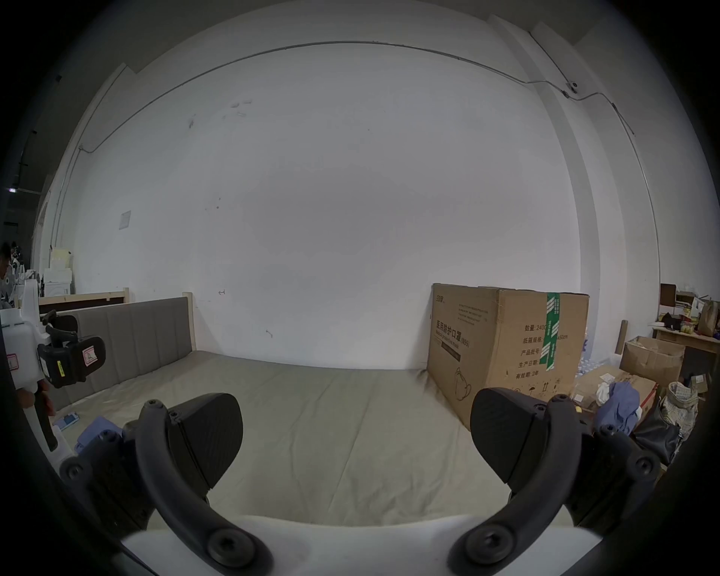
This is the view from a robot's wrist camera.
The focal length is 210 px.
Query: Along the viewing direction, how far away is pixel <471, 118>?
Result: 43.4 inches
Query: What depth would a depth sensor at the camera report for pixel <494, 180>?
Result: 44.3 inches
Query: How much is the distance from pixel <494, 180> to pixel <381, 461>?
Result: 63.3 inches
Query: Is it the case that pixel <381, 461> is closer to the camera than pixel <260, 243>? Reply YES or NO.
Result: YES
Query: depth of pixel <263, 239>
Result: 44.5 inches
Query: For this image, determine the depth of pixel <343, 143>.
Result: 43.8 inches
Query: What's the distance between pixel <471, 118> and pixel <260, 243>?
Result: 67.8 inches
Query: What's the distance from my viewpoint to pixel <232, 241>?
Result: 44.4 inches
